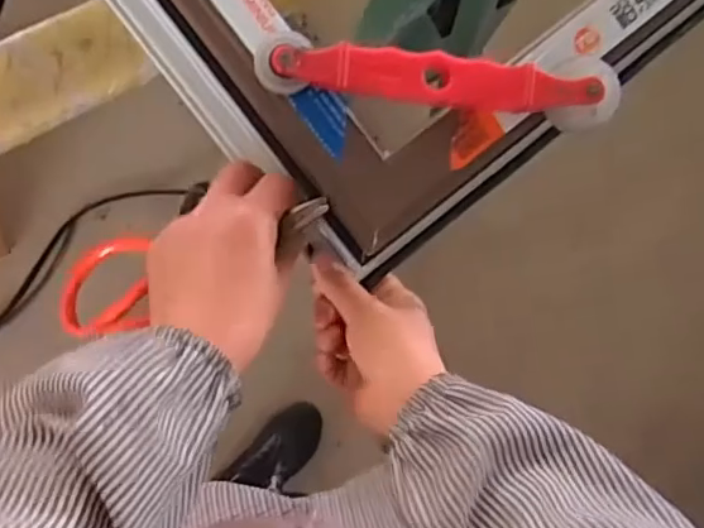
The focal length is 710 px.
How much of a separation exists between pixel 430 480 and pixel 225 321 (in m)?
0.133

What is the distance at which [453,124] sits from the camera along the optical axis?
40.0 cm

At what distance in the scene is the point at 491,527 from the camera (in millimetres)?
341

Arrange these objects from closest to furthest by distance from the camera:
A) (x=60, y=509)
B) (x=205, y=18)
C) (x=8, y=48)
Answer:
(x=60, y=509)
(x=205, y=18)
(x=8, y=48)

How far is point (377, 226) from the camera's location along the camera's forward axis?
0.396m

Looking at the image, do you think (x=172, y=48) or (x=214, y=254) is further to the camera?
(x=172, y=48)

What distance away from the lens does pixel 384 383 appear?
1.309 feet

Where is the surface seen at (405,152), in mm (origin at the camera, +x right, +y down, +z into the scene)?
(30, -63, 397)

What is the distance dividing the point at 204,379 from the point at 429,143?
0.179 m

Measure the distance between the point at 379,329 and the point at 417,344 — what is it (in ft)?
0.076

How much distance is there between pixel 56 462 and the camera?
0.292 m

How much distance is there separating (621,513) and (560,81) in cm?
22.2

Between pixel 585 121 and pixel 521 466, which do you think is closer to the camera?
pixel 521 466

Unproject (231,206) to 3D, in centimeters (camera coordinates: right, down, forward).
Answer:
(-6.5, -3.1, 37.9)

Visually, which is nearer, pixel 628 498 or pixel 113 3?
pixel 628 498

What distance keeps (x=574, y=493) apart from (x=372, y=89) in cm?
22.6

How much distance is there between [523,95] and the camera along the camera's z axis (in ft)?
1.276

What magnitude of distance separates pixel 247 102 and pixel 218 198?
2.49 inches

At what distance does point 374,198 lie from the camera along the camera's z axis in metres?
0.395

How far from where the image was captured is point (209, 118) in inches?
17.46

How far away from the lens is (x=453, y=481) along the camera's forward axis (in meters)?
0.358

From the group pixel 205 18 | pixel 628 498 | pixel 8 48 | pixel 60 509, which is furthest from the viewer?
pixel 8 48

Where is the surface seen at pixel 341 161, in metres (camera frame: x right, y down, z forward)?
(-0.006, -0.057, 0.391)
